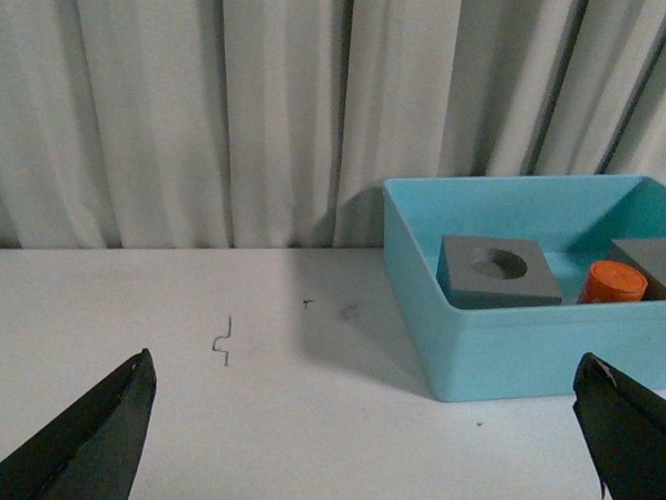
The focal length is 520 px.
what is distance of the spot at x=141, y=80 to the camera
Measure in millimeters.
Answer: The camera is 483 millimeters from the spot at x=141, y=80.
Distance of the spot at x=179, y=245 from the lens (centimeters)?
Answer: Looks like 60.4 centimeters.
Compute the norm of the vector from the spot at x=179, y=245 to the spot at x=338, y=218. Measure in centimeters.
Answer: That's roughly 19.1 centimeters.
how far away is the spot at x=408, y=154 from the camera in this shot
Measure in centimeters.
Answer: Looks like 55.7 centimeters.
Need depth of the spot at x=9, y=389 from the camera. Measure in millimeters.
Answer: 419 millimeters or so.
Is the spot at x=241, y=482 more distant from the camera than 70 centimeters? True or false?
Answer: False
